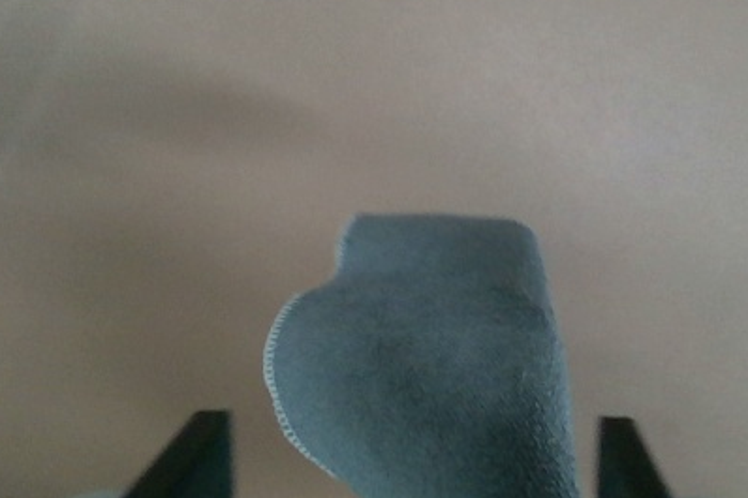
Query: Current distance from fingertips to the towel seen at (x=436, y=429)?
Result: The towel seen at (x=436, y=429) is located 2.6 cm from the end effector's fingertips.
